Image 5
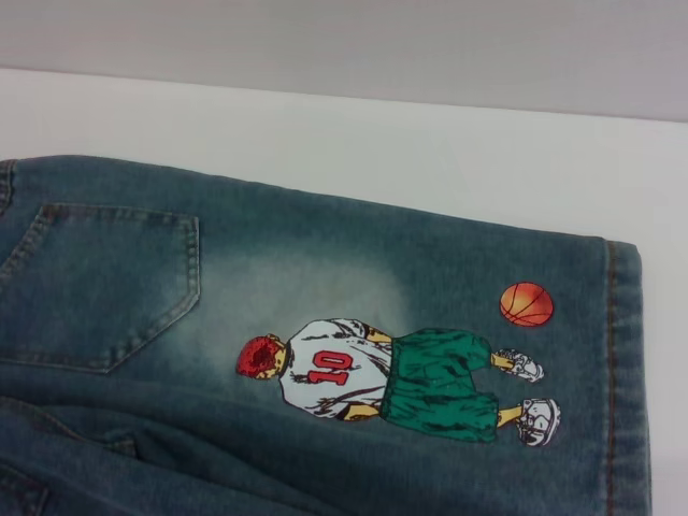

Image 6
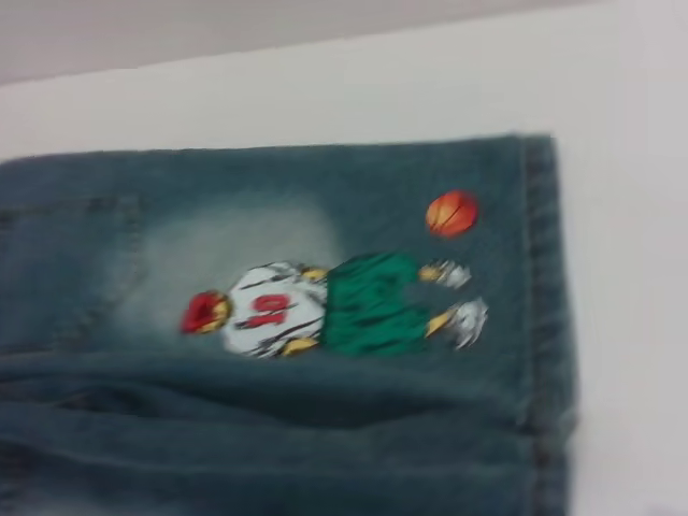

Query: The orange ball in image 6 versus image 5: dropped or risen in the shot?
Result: risen
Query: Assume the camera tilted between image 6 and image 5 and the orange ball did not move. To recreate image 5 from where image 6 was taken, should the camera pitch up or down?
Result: up
